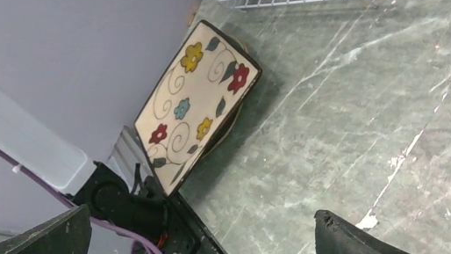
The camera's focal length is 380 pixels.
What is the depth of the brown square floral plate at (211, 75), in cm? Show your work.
Physical size ≈ 21.5 cm
Edges: (148, 159), (234, 42)
Size in the image = √((234 − 148)² + (159 − 42)²) = 145 px
Distance from the camera = focal length × physical size ÷ size in the image = 380 × 21.5 ÷ 145 = 56.3 cm
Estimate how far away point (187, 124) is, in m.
0.55
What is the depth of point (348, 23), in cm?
41.1
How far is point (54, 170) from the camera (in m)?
0.46
